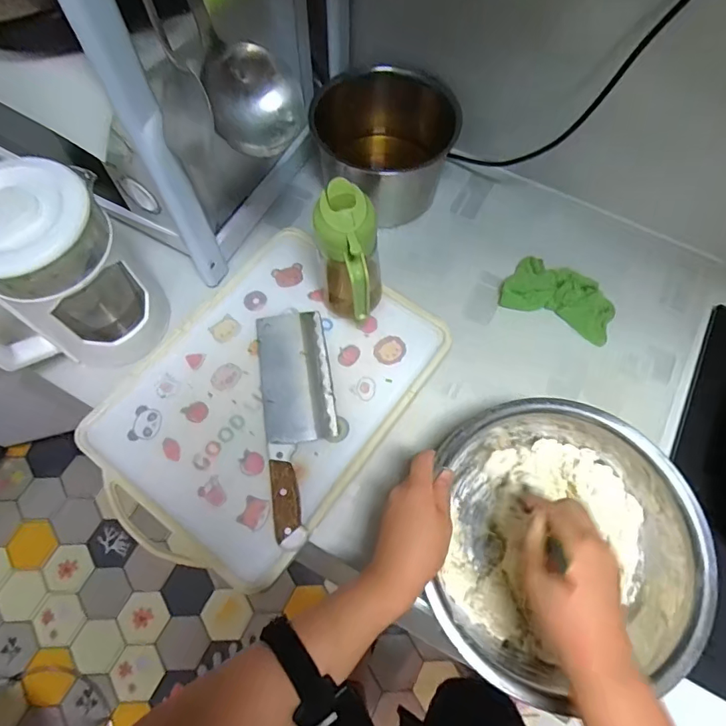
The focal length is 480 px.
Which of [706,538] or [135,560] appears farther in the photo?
[135,560]

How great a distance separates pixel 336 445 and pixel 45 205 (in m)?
0.37

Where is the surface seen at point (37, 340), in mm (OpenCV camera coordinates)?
(-373, -26, 553)

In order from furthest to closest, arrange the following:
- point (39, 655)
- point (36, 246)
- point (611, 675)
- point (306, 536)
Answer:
point (39, 655)
point (306, 536)
point (36, 246)
point (611, 675)

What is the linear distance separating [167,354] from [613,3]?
69.7cm

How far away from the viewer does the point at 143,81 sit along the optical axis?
0.41m

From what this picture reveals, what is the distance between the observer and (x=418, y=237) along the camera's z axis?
689 mm

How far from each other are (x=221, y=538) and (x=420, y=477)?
0.23 metres

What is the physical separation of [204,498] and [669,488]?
47.3cm

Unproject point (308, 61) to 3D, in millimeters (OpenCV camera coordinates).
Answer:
(-76, -420, 673)

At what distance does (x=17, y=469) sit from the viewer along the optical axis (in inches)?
48.09

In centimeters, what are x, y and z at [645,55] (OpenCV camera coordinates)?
(43.4, -47.1, 74.0)

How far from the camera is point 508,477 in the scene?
1.670 ft

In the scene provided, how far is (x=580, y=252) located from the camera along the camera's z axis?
0.68 metres

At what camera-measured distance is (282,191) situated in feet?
2.29

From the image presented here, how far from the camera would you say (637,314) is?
645 mm

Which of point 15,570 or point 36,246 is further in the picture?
point 15,570

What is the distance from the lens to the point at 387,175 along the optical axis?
64.9 centimetres

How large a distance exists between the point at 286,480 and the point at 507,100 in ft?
2.03

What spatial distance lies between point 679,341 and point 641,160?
1.159ft

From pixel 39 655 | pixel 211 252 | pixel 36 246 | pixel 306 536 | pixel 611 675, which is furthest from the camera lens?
pixel 39 655

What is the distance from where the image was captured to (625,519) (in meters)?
0.51

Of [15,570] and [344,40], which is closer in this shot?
[344,40]
